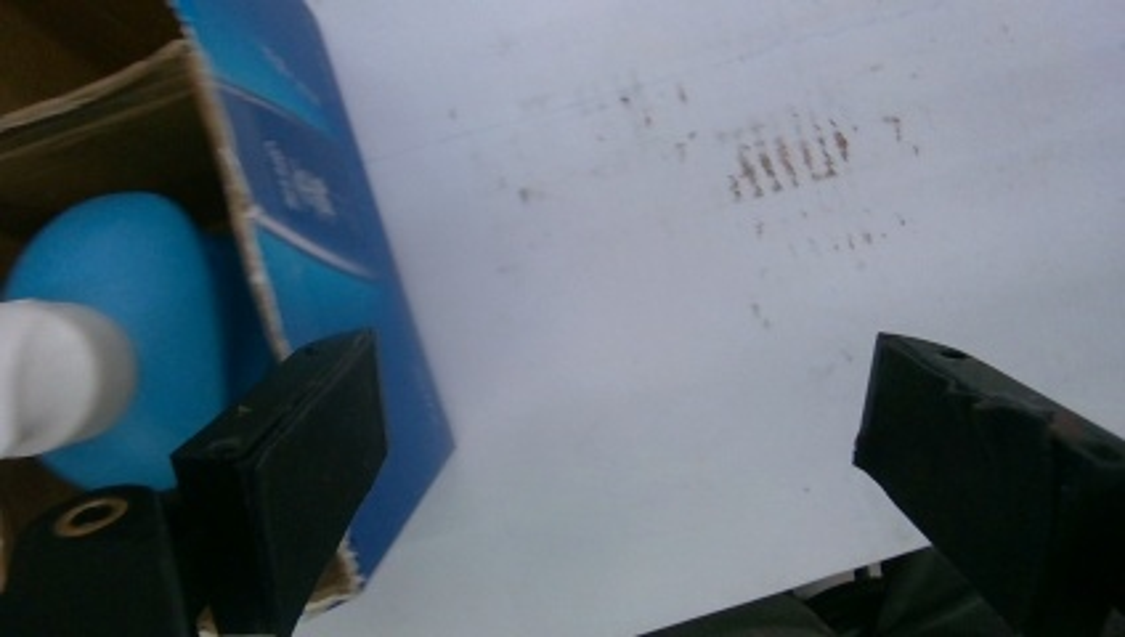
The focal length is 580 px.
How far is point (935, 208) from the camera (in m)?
0.329
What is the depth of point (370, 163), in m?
0.312
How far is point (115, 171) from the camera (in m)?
0.190
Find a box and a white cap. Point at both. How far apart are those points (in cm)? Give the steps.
Box: at (171, 99), depth ≈ 16.3 cm
White cap: at (67, 359), depth ≈ 12.6 cm
Difference in the image plane ≈ 7.2 cm
Depth difference = 16.3 - 12.6 = 3.7 cm
Distance = sqrt(difference in the image plane^2 + depth difference^2) = sqrt(7.2^2 + 3.7^2) = 8.1 cm
